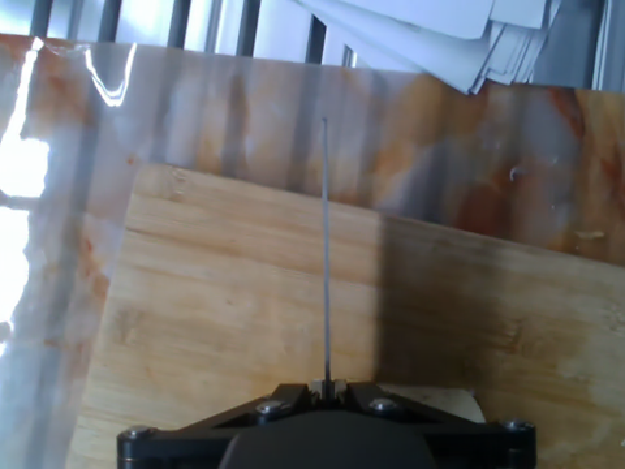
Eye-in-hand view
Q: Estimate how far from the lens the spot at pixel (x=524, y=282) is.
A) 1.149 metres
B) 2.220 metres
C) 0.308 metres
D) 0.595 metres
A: C
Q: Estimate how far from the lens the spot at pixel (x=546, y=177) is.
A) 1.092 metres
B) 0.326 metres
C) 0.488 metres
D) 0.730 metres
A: B
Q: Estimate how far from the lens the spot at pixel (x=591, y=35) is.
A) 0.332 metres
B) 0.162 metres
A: A
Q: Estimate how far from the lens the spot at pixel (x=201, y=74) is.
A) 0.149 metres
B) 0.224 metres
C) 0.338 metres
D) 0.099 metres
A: C
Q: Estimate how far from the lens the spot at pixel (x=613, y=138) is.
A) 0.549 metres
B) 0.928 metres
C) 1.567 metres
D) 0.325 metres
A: D
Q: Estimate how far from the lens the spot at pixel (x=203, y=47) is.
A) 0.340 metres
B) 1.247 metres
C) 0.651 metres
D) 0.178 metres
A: A
